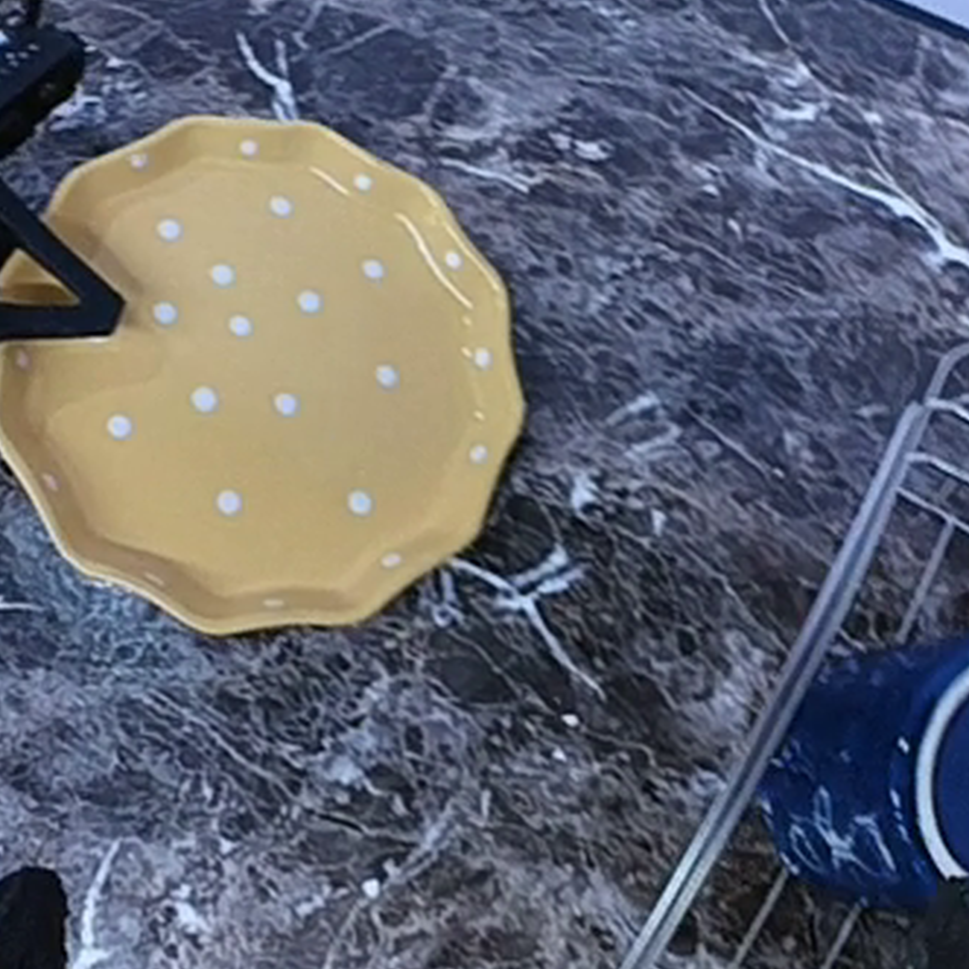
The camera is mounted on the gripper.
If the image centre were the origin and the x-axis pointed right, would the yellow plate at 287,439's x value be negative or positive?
negative
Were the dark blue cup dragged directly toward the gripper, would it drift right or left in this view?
left
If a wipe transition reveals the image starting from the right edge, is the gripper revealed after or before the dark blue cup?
after
